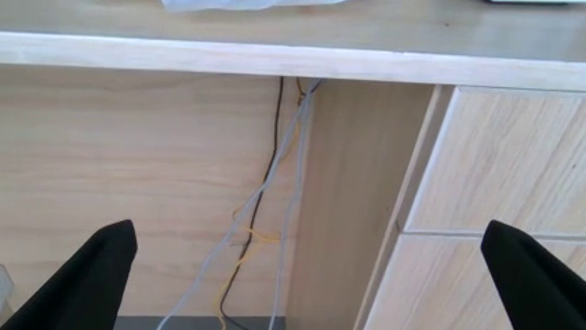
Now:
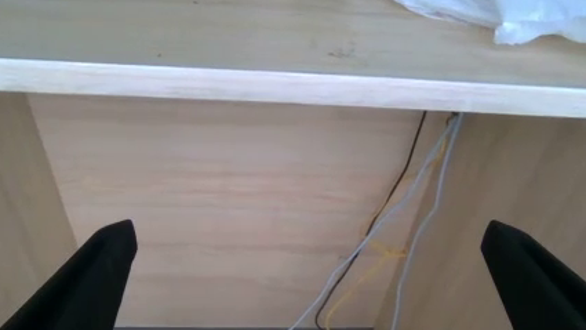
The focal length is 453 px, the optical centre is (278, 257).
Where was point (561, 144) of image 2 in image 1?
[348, 117]
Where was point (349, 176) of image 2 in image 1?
[219, 160]
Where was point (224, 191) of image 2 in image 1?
[98, 176]
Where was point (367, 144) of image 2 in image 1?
[228, 127]
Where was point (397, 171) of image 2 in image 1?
[267, 155]
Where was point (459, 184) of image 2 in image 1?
[312, 166]
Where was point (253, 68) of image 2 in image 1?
out of view
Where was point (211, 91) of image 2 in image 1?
out of view
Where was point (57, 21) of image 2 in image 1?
out of view
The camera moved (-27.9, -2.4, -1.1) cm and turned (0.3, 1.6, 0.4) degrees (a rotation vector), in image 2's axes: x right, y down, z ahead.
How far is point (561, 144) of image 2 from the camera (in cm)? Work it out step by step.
Match in image 1: (348, 117)
Lens distortion: small
With the camera's turn undone = (348, 117) rotated by (-0.3, -1.6, -0.4) degrees = (334, 120)
Shift in x = 334 - 561 = -227 px
Pixels from centre = 334 - 278 = 56 px
Depth = (focal length * move right - pixels from centre * move ahead) / shift = (453 * (-27.9) - 56 * (-1.1)) / (-227) = (-12638.7 - (-61.6)) / (-227) = -12577.1 / (-227) = 55.4 cm
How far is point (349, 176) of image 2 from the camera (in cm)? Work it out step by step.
Match in image 1: (219, 160)
Lens distortion: small
With the camera's turn undone = (219, 160) rotated by (-0.3, -1.6, -0.4) degrees = (205, 163)
Shift in x = 205 - 349 = -144 px
Pixels from centre = 205 - 278 = -73 px
Depth = (focal length * move right - pixels from centre * move ahead) / shift = (453 * (-27.9) - (-73) * (-1.1)) / (-144) = (-12638.7 - 80.3) / (-144) = -12719 / (-144) = 88.3 cm
